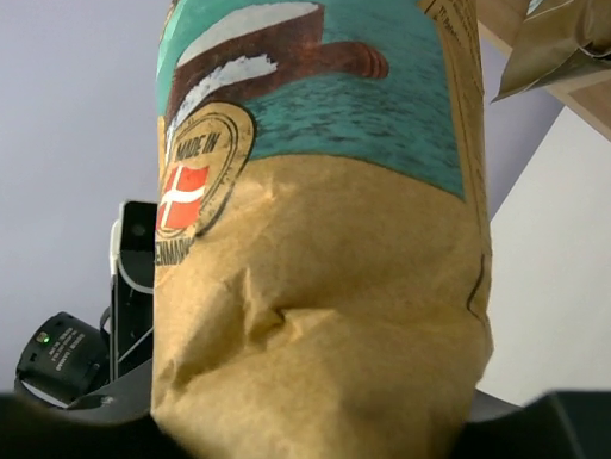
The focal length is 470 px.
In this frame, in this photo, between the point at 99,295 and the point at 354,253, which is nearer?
the point at 354,253

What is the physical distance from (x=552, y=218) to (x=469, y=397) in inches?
26.54

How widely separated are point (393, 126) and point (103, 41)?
79.5cm

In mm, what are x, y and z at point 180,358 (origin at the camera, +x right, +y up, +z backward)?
(-19, -19, -69)

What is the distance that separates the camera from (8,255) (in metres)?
0.73

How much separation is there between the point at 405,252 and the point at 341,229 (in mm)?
11

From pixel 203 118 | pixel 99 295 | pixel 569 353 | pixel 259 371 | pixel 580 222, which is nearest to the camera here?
pixel 259 371

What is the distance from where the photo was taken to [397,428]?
61mm

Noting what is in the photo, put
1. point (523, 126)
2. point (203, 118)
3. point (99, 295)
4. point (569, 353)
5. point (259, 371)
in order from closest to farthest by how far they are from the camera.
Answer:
point (259, 371)
point (203, 118)
point (569, 353)
point (99, 295)
point (523, 126)

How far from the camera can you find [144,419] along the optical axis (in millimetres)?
61

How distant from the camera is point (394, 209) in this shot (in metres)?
0.08

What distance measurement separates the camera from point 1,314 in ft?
2.40

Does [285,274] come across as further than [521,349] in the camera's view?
No

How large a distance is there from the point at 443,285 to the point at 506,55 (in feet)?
1.25

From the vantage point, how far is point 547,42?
0.33 meters

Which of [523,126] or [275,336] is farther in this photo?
[523,126]

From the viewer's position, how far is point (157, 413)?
0.07 m

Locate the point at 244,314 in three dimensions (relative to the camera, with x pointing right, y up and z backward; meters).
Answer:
(-0.009, -0.012, -0.068)

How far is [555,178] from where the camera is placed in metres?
0.72

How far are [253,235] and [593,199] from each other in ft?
2.15

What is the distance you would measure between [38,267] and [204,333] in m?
0.79

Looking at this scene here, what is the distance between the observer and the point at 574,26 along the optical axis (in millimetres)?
310

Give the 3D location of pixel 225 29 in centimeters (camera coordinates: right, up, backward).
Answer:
(-1.6, 4.1, -9.7)
